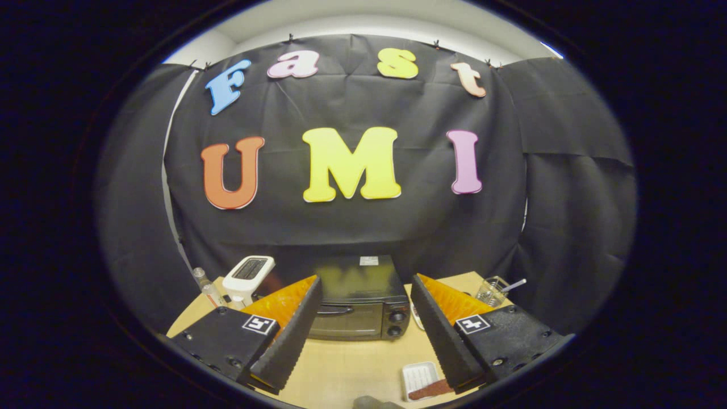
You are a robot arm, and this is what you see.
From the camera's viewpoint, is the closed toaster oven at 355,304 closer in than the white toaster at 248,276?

yes

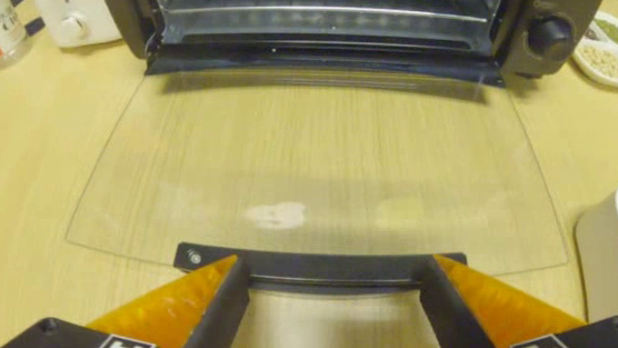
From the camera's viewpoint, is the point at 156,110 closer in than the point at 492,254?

no

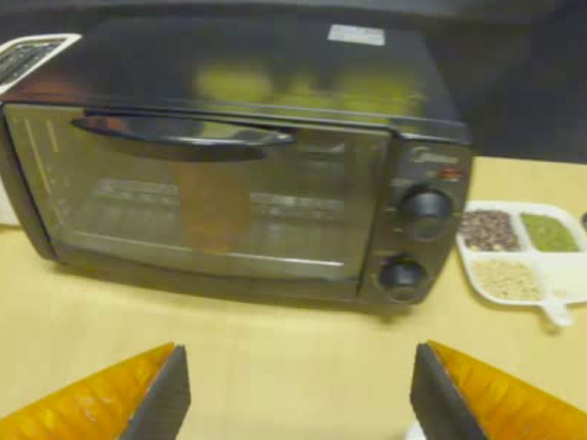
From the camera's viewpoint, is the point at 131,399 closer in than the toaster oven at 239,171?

yes

